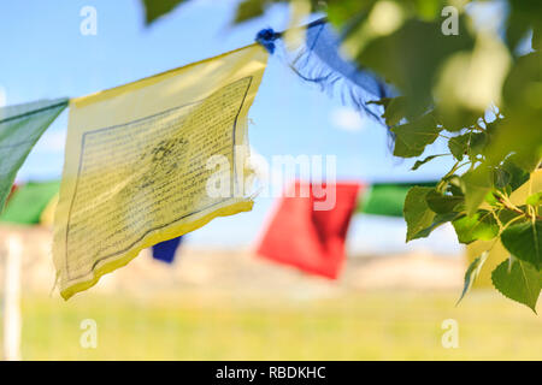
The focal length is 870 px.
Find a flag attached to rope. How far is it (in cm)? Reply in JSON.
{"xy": [152, 163], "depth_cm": 90.6}
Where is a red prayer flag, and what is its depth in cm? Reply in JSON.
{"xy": [311, 230], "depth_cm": 186.0}
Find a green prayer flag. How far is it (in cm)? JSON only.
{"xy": [387, 197], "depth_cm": 184.2}
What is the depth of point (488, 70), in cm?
45.0
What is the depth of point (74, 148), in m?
1.007
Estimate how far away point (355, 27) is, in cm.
46.2
